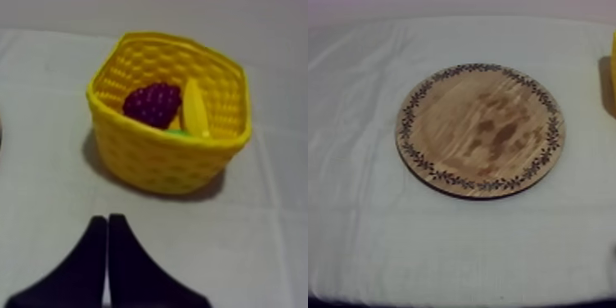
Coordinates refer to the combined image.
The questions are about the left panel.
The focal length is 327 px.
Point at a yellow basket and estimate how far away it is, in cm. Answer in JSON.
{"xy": [164, 156], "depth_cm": 31.1}
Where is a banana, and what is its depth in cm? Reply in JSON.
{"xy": [196, 106], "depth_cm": 44.1}
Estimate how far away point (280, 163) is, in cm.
43.3
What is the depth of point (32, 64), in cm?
52.7
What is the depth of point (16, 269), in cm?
28.1
